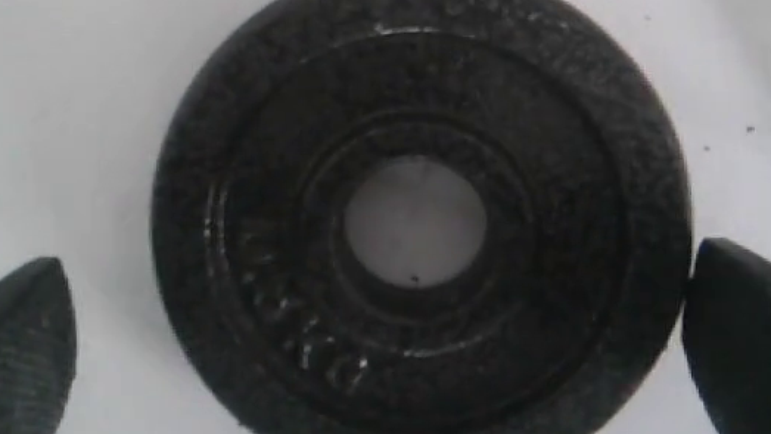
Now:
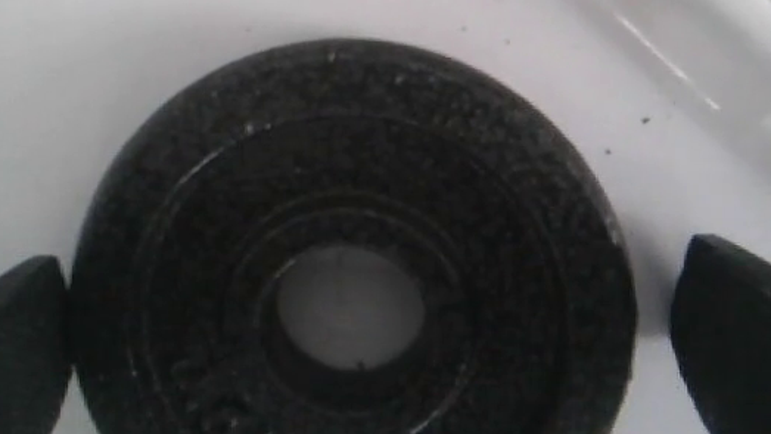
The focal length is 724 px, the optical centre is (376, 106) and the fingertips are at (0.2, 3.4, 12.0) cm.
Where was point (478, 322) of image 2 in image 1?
[538, 263]
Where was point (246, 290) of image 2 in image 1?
[333, 180]
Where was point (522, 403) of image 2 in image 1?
[559, 348]
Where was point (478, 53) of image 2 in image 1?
[614, 20]
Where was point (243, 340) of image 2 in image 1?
[316, 227]
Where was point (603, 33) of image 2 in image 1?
[740, 38]
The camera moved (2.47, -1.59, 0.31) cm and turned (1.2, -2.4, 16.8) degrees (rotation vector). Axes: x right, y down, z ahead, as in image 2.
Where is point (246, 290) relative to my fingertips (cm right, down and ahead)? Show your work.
In image 1: (333, 180)
Lens distortion: small
With the camera's turn undone = (333, 180) rotated by (-1.2, 2.4, -16.8) degrees = (388, 200)
Parallax in x = 388 - 246 = 142 px
Pixels from centre = 388 - 376 = 12 px
Depth = (focal length * move right - pixels from centre * move ahead) / parallax = (724 * 2.47 - 12 * 0.31) / 142 = (1788.28 - 3.72) / 142 = 1784.56 / 142 = 12.6 cm
Right of the camera = (x - centre x) * depth / focal length = (246 - 376) * 12.6 / 724 = -2.3 cm
Down from the camera = (y - centre y) * depth / focal length = (290 - 106) * 12.6 / 724 = 3.2 cm
Offset = (right, down, depth) - fingertips = (-2.3, 3.2, 12.6) - (0.2, 3.4, 12.0) = (-2.5, -0.2, 0.6) cm
Between the fingers? maybe
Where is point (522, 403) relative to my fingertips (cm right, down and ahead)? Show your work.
In image 1: (559, 348)
Lens distortion: small
With the camera's turn undone = (559, 348) rotated by (-1.2, 2.4, -16.8) degrees = (658, 299)
Parallax in x = 658 - 522 = 136 px
Pixels from centre = 658 - 376 = 282 px
Depth = (focal length * move right - pixels from centre * move ahead) / parallax = (724 * 2.47 - 282 * 0.31) / 136 = (1788.28 - 87.42) / 136 = 1700.86 / 136 = 12.5 cm
Right of the camera = (x - centre x) * depth / focal length = (522 - 376) * 12.5 / 724 = 2.5 cm
Down from the camera = (y - centre y) * depth / focal length = (403 - 106) * 12.5 / 724 = 5.1 cm
Offset = (right, down, depth) - fingertips = (2.5, 5.1, 12.5) - (0.2, 3.4, 12.0) = (2.3, 1.7, 0.5) cm
Between the fingers? maybe
